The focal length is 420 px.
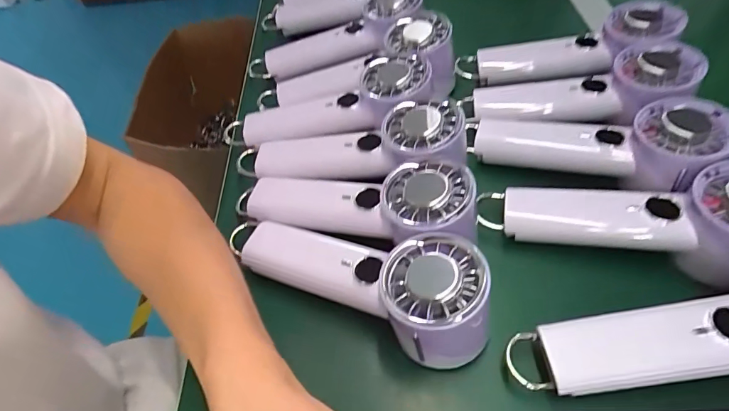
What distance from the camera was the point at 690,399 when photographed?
232 millimetres

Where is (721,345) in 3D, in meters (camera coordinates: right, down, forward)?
(0.196, 0.077, 0.233)

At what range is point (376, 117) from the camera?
36.0 cm

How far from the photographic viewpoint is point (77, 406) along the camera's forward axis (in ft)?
0.893

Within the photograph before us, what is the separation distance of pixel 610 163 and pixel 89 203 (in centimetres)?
37.9

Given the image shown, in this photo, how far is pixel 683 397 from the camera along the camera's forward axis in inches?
9.23

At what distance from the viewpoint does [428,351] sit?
0.250 metres

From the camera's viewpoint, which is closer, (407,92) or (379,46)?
(407,92)

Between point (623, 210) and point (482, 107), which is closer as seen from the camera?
point (623, 210)

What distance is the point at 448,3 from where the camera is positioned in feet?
1.883

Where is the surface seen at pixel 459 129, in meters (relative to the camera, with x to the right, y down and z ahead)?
(0.071, -0.056, 0.316)

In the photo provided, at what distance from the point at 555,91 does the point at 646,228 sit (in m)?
0.154

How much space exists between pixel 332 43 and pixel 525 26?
0.949ft

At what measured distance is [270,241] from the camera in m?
0.312

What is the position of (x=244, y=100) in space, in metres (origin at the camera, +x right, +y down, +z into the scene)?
(-0.133, -0.116, 0.470)

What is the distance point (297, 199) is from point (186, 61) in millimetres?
1035

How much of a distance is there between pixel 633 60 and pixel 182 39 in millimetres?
1131

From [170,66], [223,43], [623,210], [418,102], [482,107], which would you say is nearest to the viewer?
[623,210]

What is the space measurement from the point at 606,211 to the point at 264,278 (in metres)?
0.246

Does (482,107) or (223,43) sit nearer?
(482,107)

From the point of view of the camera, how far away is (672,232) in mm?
280

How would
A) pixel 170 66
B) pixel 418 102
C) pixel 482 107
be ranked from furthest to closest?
pixel 170 66
pixel 482 107
pixel 418 102

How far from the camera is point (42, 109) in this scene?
0.257m
